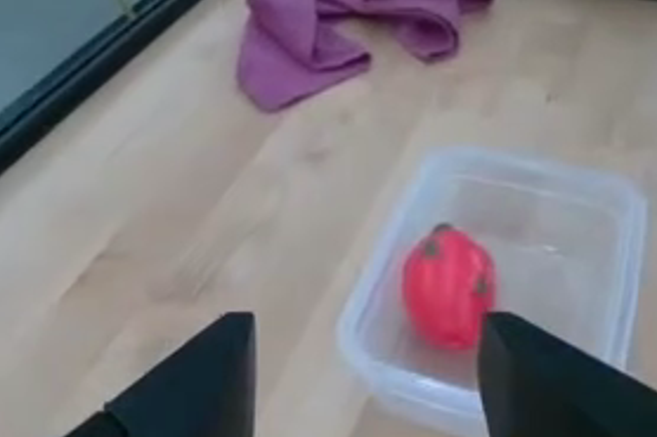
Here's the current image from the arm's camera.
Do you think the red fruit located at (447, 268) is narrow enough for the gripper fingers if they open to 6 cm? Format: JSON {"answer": true}
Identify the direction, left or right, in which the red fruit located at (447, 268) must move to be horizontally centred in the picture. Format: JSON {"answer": "left"}
